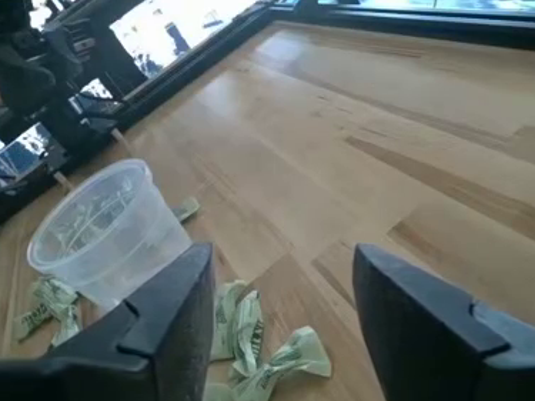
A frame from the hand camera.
Next target the green-and-white packet at column 303, row 357: what gripper-frame move gets the fingertips there? A rough figure will do.

2cm right, 11cm down and 10cm forward

With respect to the gripper, is the round plastic cup at column 119, row 237 located on the left or on the right?

Left

Along the gripper's forward direction, how far do the fingertips have left to the round plastic cup at column 119, row 237? A rough figure will do.

Around 16cm

